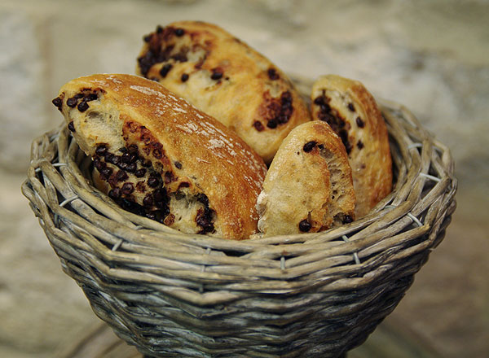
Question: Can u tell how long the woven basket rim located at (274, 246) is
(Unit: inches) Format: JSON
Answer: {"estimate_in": 9.0}

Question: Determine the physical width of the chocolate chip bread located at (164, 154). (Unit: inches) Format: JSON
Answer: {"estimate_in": 2.6}

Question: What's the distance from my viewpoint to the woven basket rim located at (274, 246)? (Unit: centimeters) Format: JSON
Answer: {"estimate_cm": 38.6}

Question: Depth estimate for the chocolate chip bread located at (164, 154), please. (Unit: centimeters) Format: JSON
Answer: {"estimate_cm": 41.0}

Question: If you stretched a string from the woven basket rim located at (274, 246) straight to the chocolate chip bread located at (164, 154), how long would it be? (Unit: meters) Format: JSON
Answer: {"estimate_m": 0.078}

